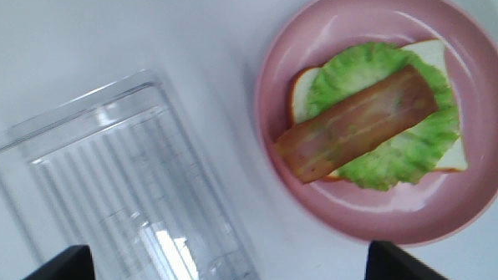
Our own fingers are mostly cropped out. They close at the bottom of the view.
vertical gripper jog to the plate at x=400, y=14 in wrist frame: Up 0.066m
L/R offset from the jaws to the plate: Right 0.143m
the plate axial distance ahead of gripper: 0.256m
